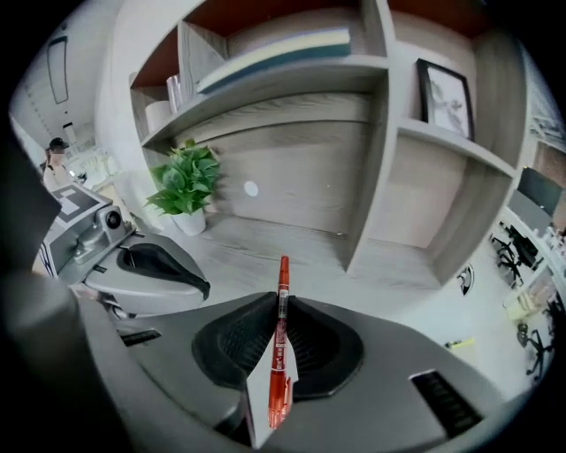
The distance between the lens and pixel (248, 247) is 34.7 cm.
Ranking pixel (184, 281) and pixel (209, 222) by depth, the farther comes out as pixel (209, 222).
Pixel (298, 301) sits 9.7 cm from the camera.
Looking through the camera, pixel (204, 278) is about 10.5 cm away.
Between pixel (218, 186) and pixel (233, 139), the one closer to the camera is pixel (233, 139).
